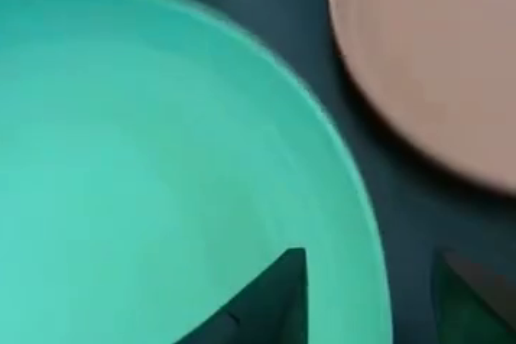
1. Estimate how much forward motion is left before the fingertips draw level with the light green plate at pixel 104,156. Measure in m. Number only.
0.098
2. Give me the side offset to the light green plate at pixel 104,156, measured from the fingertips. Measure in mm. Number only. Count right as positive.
-103
